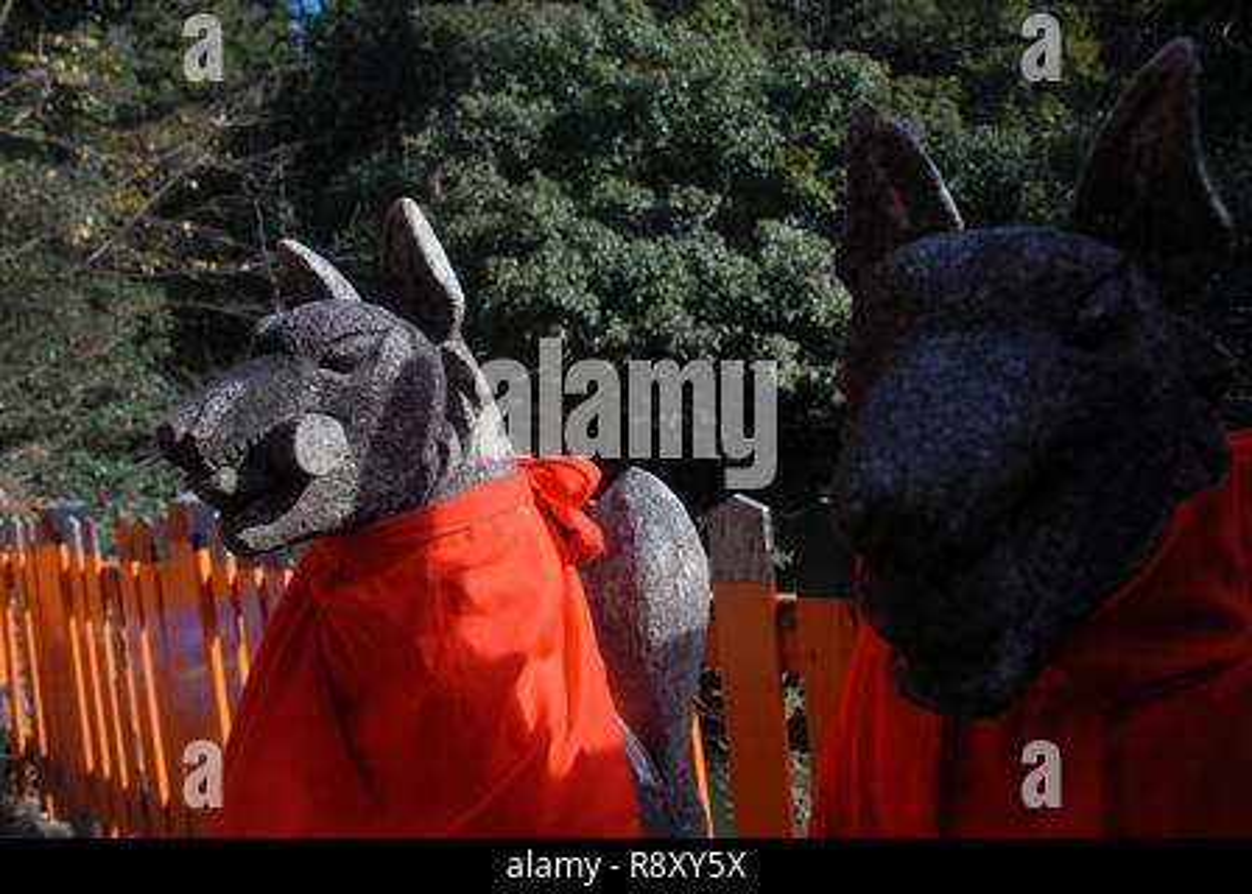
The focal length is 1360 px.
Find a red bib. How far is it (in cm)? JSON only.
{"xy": [437, 680], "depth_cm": 110.6}
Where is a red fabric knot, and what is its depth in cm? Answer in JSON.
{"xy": [565, 495], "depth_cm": 125.8}
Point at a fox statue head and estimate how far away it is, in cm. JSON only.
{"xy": [1024, 392], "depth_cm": 81.1}
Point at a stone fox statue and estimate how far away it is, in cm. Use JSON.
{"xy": [437, 585], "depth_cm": 112.1}
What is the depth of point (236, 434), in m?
1.09
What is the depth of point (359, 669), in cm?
116.2
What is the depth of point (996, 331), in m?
0.84
